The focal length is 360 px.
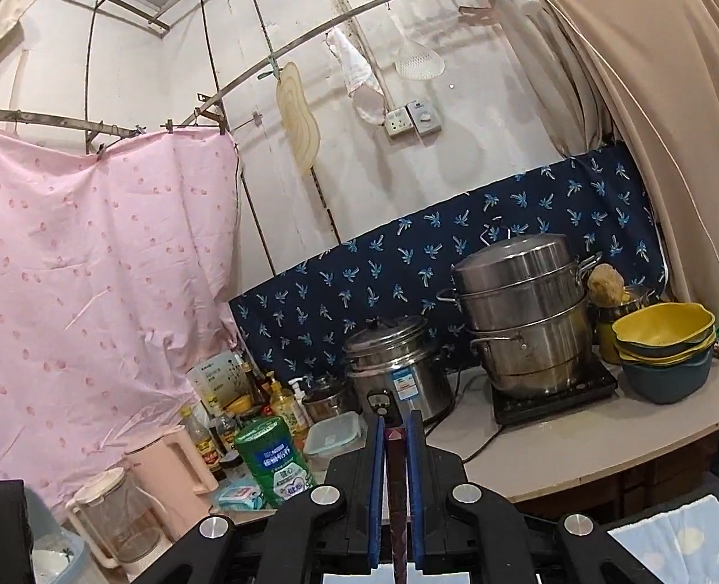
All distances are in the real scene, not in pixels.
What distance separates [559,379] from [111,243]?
1231mm

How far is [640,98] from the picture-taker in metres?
0.651

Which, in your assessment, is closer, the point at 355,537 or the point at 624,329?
the point at 355,537

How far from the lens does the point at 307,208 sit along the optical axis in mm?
1269

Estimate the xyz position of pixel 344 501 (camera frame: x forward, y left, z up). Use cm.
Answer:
(7.1, 0.4, -4.7)

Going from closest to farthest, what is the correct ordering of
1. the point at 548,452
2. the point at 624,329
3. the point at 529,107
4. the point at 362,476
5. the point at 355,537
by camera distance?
the point at 355,537
the point at 362,476
the point at 548,452
the point at 624,329
the point at 529,107

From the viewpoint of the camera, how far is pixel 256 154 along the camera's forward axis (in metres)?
1.298

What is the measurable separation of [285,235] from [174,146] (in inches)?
21.58

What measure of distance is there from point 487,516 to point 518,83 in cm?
132.3

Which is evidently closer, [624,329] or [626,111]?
[624,329]

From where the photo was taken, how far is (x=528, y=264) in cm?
63.0

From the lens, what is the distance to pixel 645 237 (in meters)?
0.754

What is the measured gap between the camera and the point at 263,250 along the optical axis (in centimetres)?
133.7

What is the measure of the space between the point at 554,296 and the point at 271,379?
2.721 ft

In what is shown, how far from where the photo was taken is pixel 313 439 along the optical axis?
2.830 ft

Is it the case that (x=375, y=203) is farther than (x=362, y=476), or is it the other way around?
(x=375, y=203)

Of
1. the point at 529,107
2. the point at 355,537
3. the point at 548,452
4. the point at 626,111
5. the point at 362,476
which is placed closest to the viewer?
the point at 355,537

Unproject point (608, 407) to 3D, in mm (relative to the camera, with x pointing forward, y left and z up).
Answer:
(581, -507, -225)

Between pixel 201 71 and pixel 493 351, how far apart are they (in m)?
1.645

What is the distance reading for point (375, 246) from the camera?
3.591 ft

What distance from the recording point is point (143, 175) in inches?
39.24

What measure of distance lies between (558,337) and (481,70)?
37.68 inches

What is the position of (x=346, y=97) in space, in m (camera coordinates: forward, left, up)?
(1.175, 0.064, 0.709)
